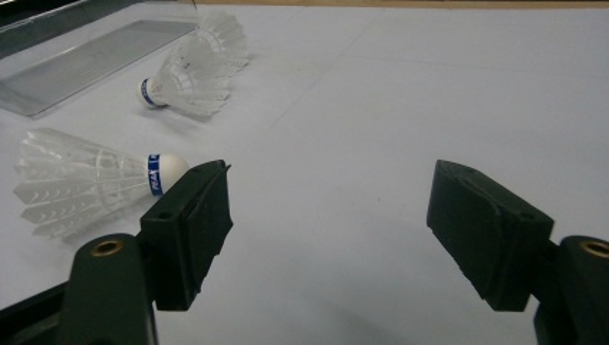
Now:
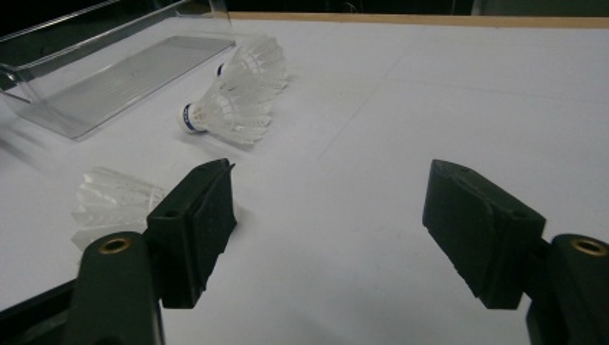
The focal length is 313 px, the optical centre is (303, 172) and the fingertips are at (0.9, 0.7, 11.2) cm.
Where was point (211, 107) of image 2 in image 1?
[169, 81]
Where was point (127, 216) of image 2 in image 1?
[72, 171]
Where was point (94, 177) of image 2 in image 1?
[39, 135]
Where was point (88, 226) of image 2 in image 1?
[31, 179]
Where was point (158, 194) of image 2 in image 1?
[108, 154]
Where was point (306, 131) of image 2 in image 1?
[262, 103]
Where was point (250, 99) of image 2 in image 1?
[209, 74]
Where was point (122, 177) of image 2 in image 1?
[70, 138]
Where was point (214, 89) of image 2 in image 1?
[173, 65]
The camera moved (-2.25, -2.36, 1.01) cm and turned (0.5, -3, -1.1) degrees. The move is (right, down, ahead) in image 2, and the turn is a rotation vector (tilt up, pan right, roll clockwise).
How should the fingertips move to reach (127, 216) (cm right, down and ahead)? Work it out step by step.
In image 1: (72, 171)
Lens distortion: small
Corrected for the turn = (72, 171) rotated by (-0.5, 3, 1.1) degrees = (96, 170)
Shift in y = 170 - 216 = -46 px
Pixels from centre = 170 - 172 = -2 px
Depth = (focal length * move down - pixels from centre * move ahead) / shift = (313 * (-2.36) - (-2) * 1.01) / (-46) = (-738.68 - (-2.02)) / (-46) = -736.66 / (-46) = 16.0 cm
Right of the camera = (x - centre x) * depth / focal length = (127 - 303) * 16.0 / 313 = -9.0 cm
Down from the camera = (y - centre y) * depth / focal length = (216 - 172) * 16.0 / 313 = 2.2 cm
Offset = (right, down, depth) - fingertips = (-9.0, 2.2, 16.0) - (0.9, 0.7, 11.2) = (-9.9, 1.5, 4.8) cm
Between the fingers? no
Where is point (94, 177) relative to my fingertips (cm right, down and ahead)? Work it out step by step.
In image 1: (39, 135)
Lens distortion: small
Corrected for the turn = (39, 135) rotated by (-0.5, 3, 1.1) degrees = (67, 135)
Shift in y = 135 - 177 = -42 px
Pixels from centre = 135 - 172 = -37 px
Depth = (focal length * move down - pixels from centre * move ahead) / shift = (313 * (-2.36) - (-37) * 1.01) / (-42) = (-738.68 - (-37.37)) / (-42) = -701.31 / (-42) = 16.7 cm
Right of the camera ≈ -11.3 cm
Down from the camera ≈ 0.3 cm
Offset = (right, down, depth) - fingertips = (-11.3, 0.3, 16.7) - (0.9, 0.7, 11.2) = (-12.2, -0.4, 5.5) cm
Between the fingers? no
